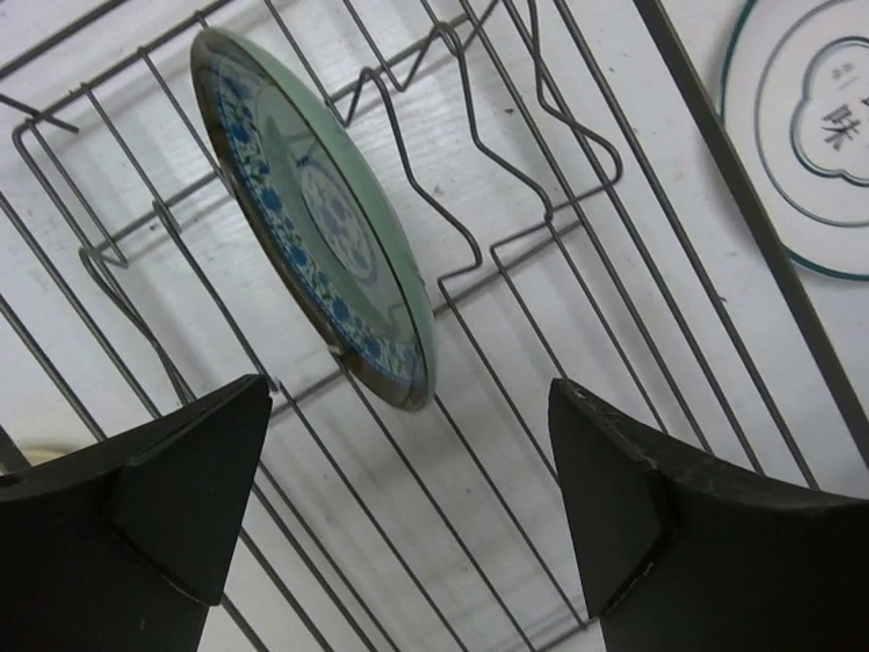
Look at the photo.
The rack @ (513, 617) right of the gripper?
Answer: yes
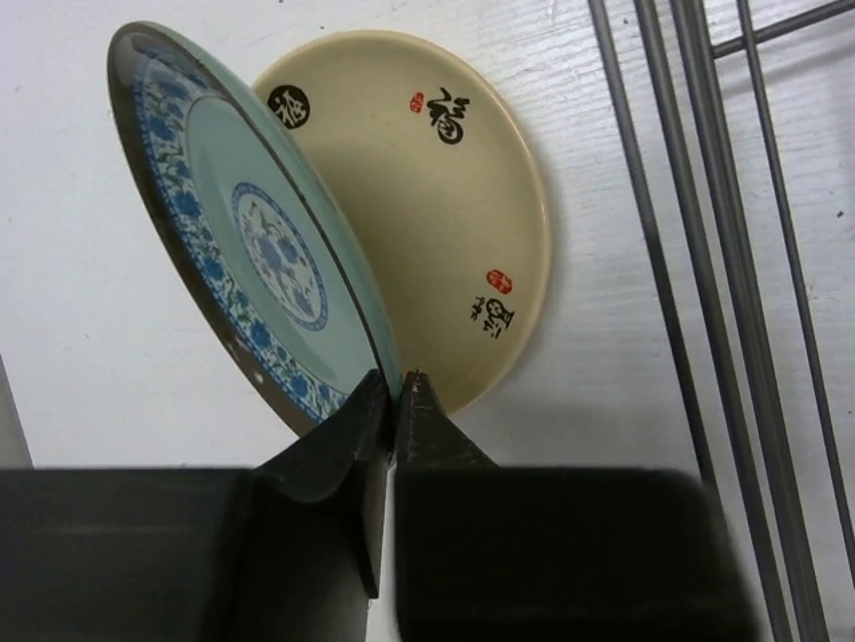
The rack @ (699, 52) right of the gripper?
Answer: yes
